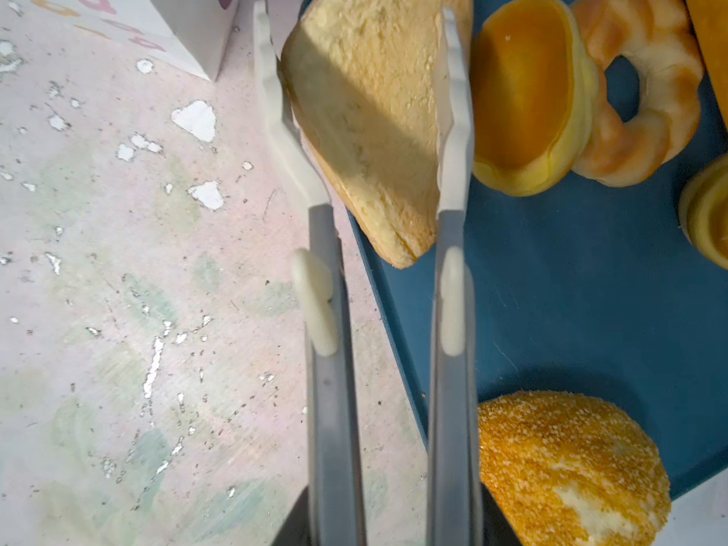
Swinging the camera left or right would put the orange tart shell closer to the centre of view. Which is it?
Right
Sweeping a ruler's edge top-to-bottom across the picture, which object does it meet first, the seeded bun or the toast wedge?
The toast wedge
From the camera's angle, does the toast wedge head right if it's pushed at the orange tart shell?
Yes
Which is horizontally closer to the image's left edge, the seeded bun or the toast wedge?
The toast wedge
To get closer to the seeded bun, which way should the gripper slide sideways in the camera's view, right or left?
Right
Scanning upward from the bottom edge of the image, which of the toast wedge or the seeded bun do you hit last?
The toast wedge
